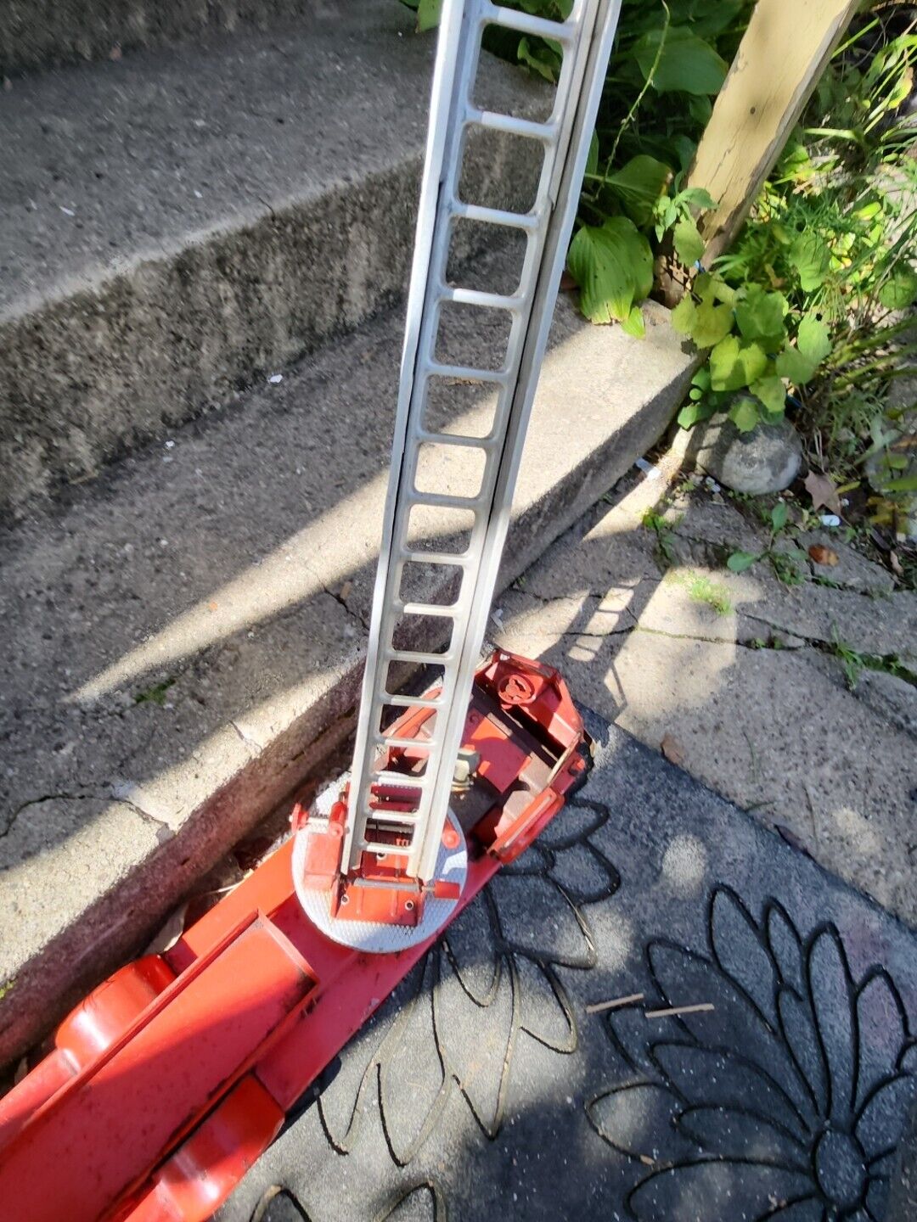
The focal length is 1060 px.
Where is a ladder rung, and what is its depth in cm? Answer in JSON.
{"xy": [513, 125], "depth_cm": 43.5}
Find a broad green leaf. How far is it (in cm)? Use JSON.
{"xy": [610, 269], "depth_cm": 92.6}
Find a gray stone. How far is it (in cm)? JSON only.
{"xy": [747, 455], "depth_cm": 98.7}
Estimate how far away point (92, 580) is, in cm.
68.8
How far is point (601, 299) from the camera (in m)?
0.935
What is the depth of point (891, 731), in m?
0.867
